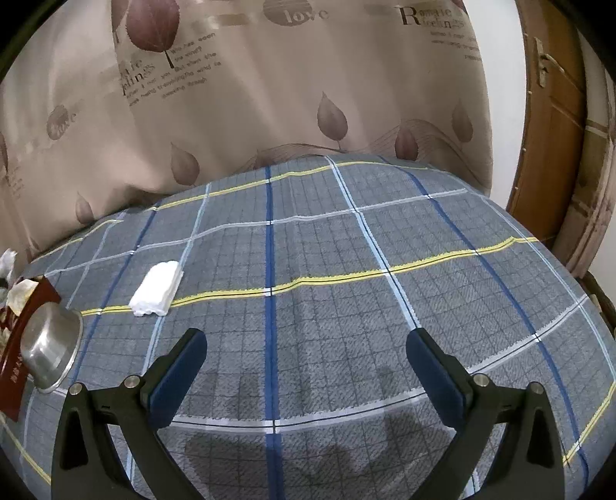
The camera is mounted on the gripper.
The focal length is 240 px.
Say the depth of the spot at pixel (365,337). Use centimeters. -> Approximately 15.3 centimeters
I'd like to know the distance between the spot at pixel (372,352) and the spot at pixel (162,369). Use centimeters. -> Approximately 12.3 centimeters
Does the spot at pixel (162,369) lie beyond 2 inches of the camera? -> Yes
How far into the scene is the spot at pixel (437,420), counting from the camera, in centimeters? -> Approximately 9.8 centimeters
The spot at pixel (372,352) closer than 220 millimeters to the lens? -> Yes
